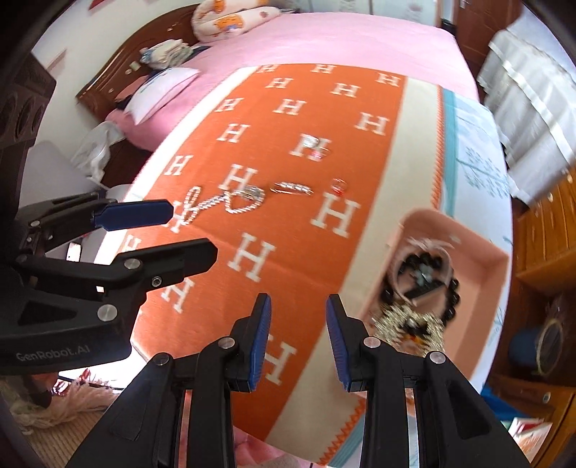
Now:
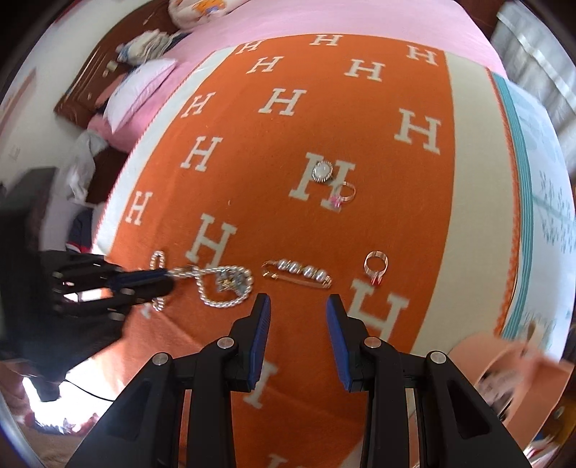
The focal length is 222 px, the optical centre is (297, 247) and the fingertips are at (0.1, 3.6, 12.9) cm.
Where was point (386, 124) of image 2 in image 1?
[352, 120]
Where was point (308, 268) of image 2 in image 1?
[299, 186]
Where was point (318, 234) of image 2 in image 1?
[306, 171]
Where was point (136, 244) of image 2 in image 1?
[174, 186]
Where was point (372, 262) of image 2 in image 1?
[337, 184]
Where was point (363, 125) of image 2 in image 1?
[337, 121]
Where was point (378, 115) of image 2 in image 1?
[348, 115]
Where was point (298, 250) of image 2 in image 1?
[294, 178]
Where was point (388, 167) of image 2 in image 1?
[349, 141]
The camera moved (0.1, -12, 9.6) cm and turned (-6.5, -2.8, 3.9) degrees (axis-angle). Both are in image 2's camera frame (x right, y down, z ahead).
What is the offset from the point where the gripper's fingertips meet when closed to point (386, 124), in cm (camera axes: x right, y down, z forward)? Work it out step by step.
In image 1: (352, 120)
Lens distortion: too large to triangulate
Estimated depth ≈ 17.2 cm
Right of the camera ≈ 8.3 cm
Down from the camera ≈ -11.6 cm
Offset = (right, down, depth) - fingertips = (8.3, -11.6, 17.2) - (0.1, 3.6, 12.9) = (8.2, -15.2, 4.3) cm
Between the fingers? no
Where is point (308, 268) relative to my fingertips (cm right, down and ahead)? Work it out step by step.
In image 1: (299, 186)
Lens distortion: small
Corrected for the turn = (299, 186) rotated by (6.5, 2.8, -3.9) degrees = (305, 157)
Shift in y = 157 - 268 = -111 px
Pixels from centre = 157 - 247 = -90 px
Depth = (focal length · move down - pixels from centre · move ahead) / shift = (222 · (-12) - (-90) · 9.6) / (-111) = (-2664 - (-864)) / (-111) = -1800 / (-111) = 16.2 cm
Right of the camera = (x - centre x) · depth / focal length = (308 - 297) · 16.2 / 222 = 0.8 cm
Down from the camera = (y - centre y) · depth / focal length = (268 - 247) · 16.2 / 222 = 1.5 cm
Offset = (right, down, depth) - fingertips = (0.8, 1.5, 16.2) - (0.1, 3.6, 12.9) = (0.7, -2.1, 3.3) cm
Between the fingers? no
